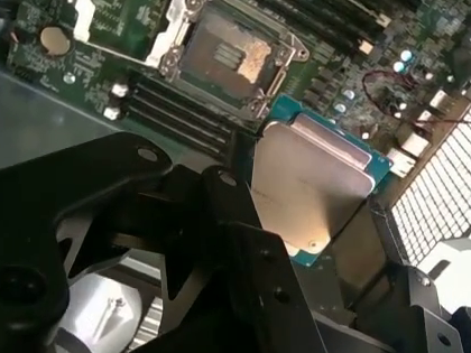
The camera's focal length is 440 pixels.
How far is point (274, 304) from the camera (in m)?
0.07
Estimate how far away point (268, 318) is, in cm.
7.1
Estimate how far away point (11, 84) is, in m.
0.33
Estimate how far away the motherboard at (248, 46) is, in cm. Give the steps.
True size ≈ 32.9 cm
Edge pixels: (11, 46), (456, 46)
Size in pixels = 456 − 11 = 445 px
Distance from the camera = focal length × true size / size in pixels = 440 × 32.9 / 445 = 32.5 cm
